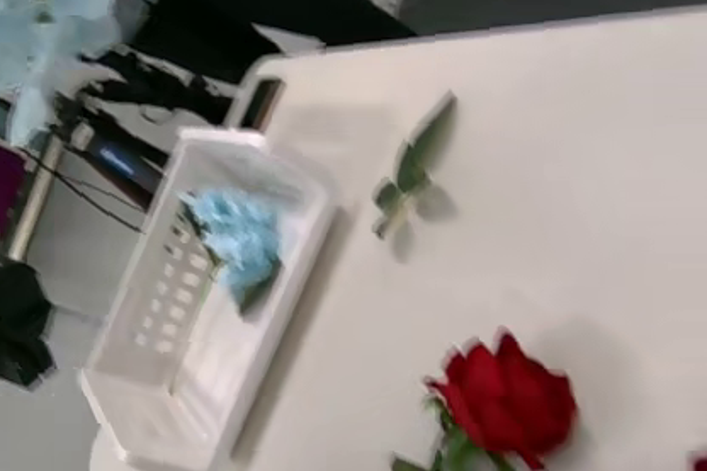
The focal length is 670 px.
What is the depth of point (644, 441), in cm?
37.8
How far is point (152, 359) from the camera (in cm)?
91.3
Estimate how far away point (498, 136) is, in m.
0.56
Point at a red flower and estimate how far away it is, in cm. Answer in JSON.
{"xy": [507, 398], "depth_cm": 39.7}
